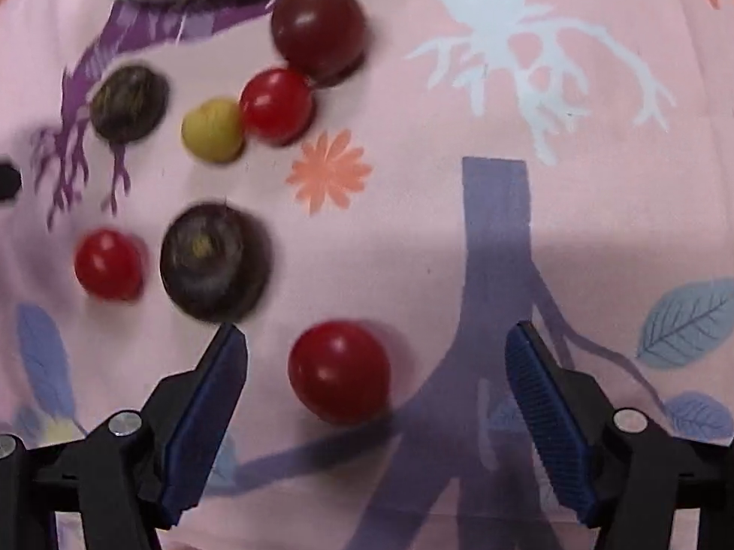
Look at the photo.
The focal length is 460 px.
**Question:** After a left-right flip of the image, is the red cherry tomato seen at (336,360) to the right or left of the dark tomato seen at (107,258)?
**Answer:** left

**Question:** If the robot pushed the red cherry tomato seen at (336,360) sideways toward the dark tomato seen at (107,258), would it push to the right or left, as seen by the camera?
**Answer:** left

